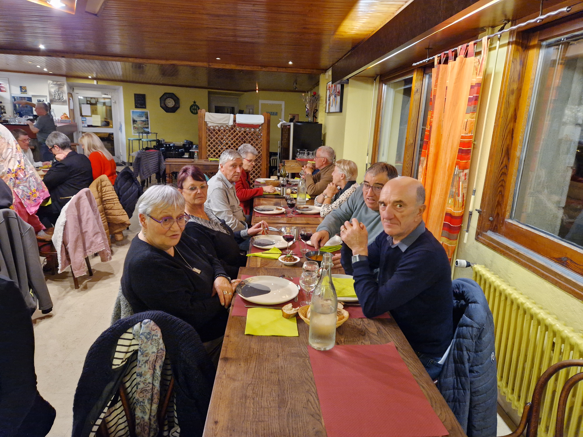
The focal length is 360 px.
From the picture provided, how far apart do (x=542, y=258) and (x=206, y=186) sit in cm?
192

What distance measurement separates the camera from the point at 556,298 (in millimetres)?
1743

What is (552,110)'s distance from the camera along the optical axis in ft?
6.66

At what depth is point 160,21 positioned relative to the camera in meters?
3.61

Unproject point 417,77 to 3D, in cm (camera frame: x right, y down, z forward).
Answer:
(128, -144, 371)

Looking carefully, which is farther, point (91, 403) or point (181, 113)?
point (181, 113)

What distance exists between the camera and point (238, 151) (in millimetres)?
4434

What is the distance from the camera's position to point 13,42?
5.11m

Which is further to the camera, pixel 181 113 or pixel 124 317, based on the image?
pixel 181 113

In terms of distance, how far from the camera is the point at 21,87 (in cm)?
980

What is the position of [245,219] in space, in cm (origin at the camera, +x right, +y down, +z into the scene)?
(-45, 1, 352)

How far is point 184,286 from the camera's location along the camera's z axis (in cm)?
159

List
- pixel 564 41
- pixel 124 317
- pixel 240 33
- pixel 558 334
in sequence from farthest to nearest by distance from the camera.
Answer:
pixel 240 33
pixel 564 41
pixel 558 334
pixel 124 317

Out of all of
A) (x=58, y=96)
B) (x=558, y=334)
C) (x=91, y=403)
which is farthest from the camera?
(x=58, y=96)

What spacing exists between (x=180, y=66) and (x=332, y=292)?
22.2 feet

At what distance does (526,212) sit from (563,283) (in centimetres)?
63

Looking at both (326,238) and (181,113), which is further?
(181,113)

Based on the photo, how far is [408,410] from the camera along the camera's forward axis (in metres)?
0.98

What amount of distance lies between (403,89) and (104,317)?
3.98 metres

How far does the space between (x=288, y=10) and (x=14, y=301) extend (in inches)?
116

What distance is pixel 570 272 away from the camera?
5.67 ft

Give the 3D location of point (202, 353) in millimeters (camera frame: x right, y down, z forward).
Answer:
(-281, 424, 1147)

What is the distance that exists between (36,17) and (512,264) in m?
4.74
